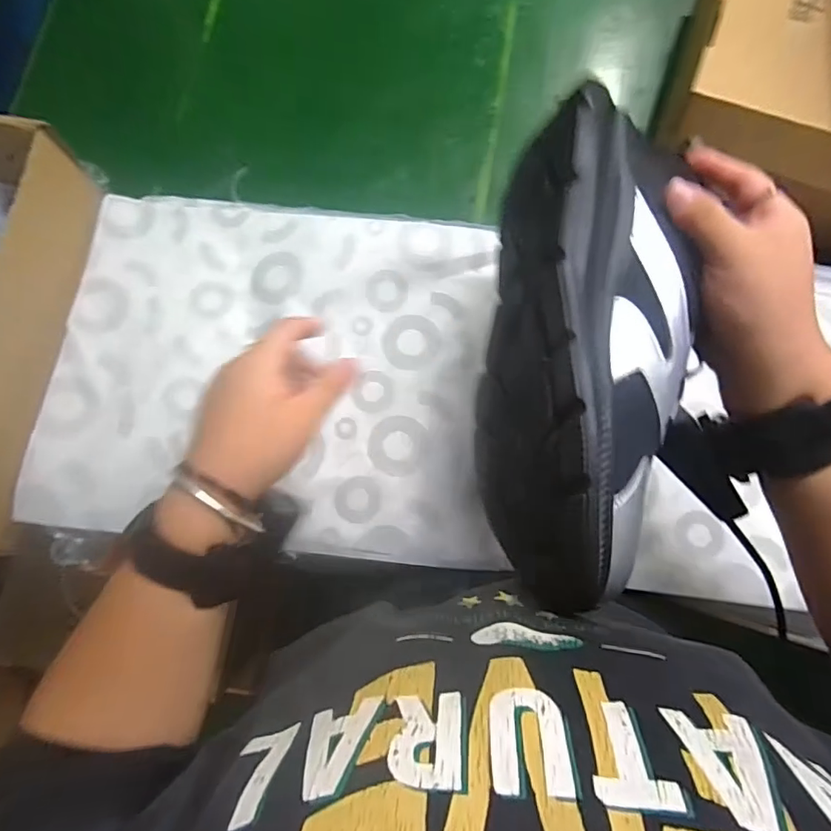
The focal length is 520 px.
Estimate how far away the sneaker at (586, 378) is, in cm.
28.1
